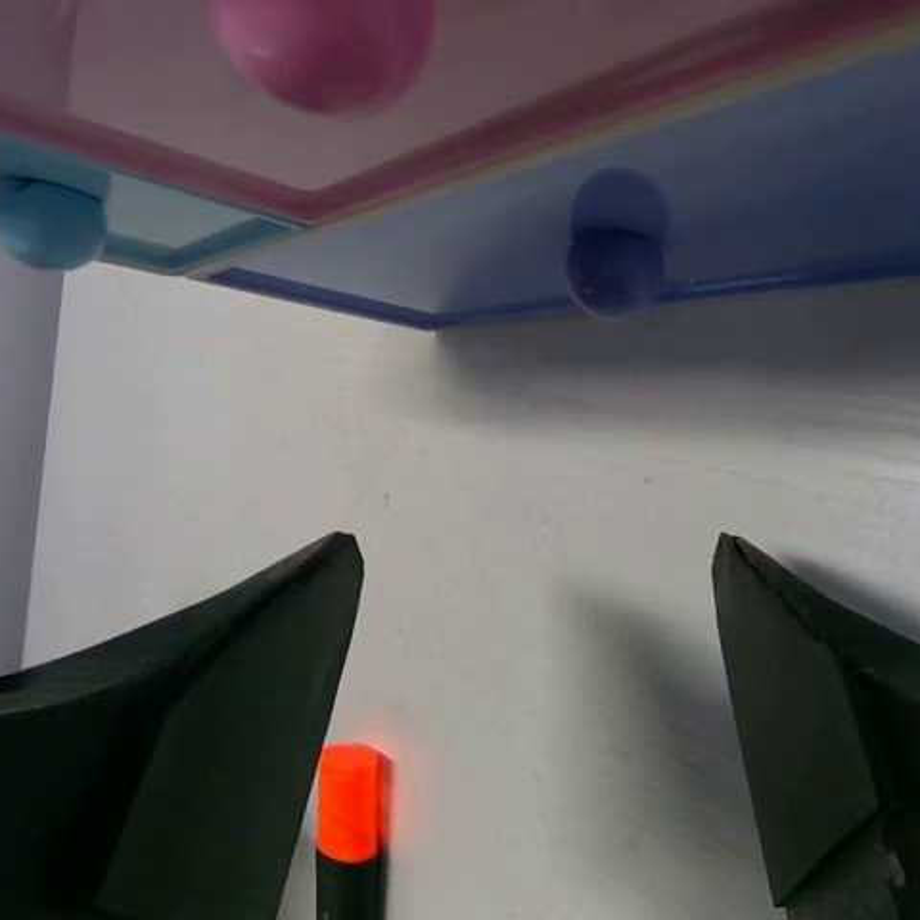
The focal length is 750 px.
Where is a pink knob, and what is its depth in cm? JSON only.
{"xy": [326, 56], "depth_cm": 6.4}
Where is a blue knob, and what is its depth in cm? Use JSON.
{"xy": [50, 225], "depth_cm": 13.6}
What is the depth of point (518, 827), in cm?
21.0
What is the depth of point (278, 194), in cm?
13.3
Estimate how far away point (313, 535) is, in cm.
30.6
